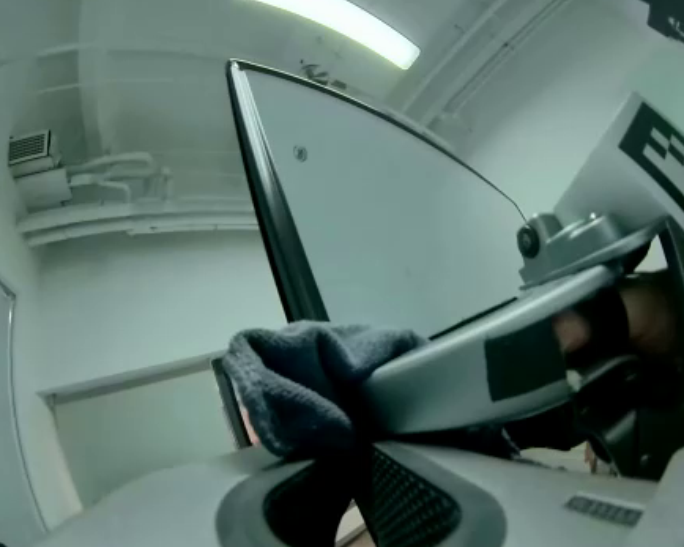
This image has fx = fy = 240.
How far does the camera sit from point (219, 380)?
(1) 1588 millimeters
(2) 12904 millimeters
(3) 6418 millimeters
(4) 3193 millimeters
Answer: 1
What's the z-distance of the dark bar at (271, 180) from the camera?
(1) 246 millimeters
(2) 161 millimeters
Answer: 2
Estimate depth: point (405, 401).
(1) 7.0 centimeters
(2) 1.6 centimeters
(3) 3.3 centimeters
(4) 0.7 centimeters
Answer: 1
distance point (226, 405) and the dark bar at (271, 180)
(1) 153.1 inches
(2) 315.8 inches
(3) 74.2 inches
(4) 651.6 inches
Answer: 3
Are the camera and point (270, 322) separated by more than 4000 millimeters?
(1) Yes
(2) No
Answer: 2
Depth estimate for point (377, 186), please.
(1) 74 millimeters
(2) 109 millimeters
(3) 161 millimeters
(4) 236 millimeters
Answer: 4
